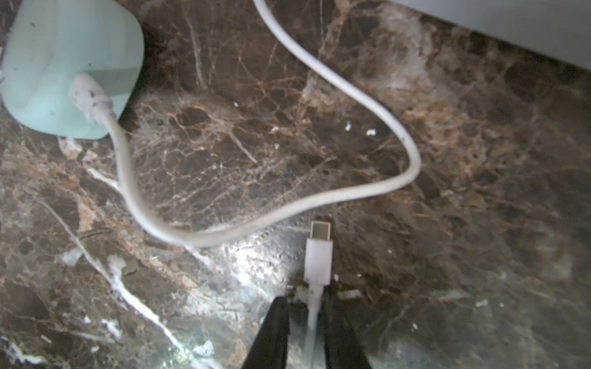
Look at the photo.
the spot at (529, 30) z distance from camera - 7 centimeters
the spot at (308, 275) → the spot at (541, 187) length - 9 centimeters
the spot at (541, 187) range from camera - 8 centimeters
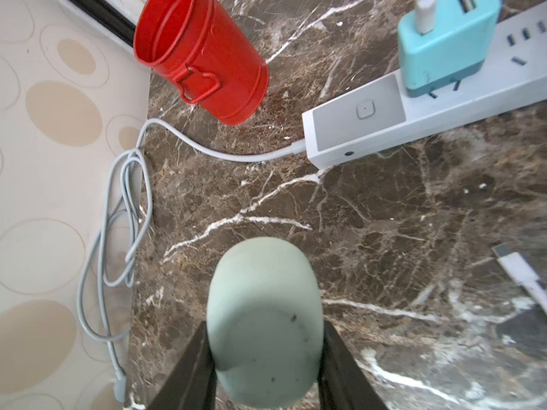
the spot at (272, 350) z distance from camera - 7 centimeters
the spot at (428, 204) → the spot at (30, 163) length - 51 centimeters
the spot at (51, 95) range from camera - 36 centimeters
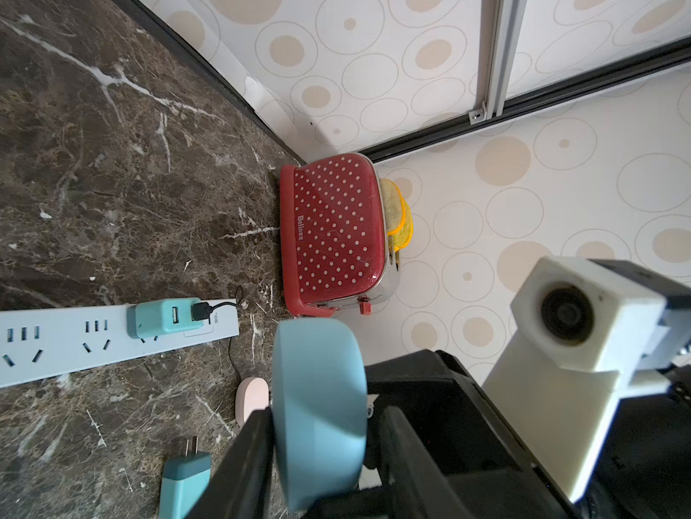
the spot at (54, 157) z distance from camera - 22 centimeters
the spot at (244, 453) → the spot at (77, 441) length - 25 centimeters
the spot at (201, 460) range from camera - 28 centimeters
